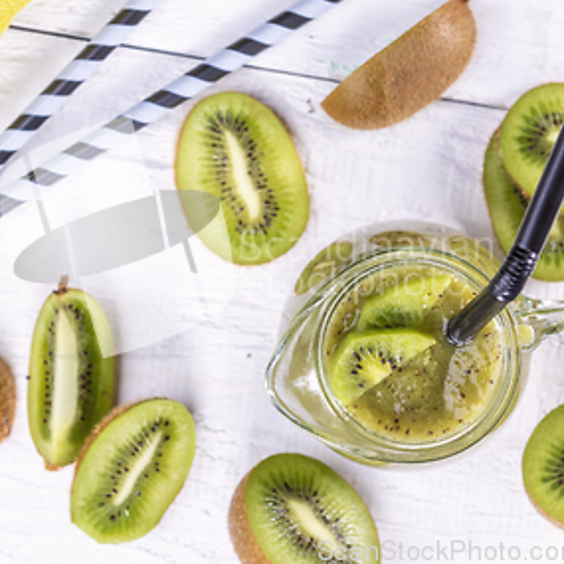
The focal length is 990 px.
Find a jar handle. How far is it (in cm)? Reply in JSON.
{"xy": [557, 319], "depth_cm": 33.1}
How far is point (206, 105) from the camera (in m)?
0.388
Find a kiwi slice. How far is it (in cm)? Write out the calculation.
Position in the image: (68, 375)
Edges: (60, 466), (76, 289)
Size in the image = sqrt((76 - 60)^2 + (466 - 289)^2) = 178 px
Real size ≈ 7.0 cm
Distance from the camera = focal length * real size / size in the image = 990 * 7.0 / 178 = 38.9 cm
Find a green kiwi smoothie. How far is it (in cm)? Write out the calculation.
Position in the image: (408, 355)
Edges: (357, 285), (464, 428)
Size in the image = sqrt((464 - 357)^2 + (428 - 285)^2) = 179 px
Real size ≈ 5.5 cm
Distance from the camera = focal length * real size / size in the image = 990 * 5.5 / 179 = 30.4 cm
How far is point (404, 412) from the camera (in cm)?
30.3
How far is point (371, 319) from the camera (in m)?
0.306
